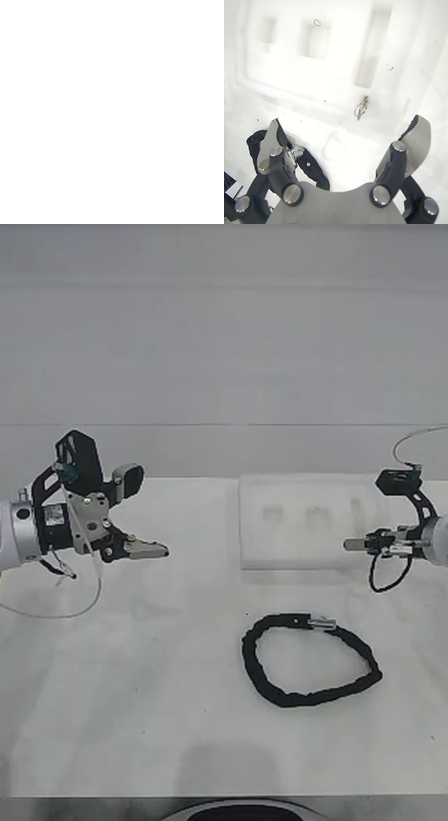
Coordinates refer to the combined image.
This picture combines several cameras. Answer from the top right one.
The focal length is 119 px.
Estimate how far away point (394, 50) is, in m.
0.136
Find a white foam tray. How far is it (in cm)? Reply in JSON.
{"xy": [291, 86], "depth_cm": 19.3}
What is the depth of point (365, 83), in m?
0.159
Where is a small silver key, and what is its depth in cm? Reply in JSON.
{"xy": [361, 107], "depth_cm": 15.9}
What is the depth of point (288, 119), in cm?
26.0
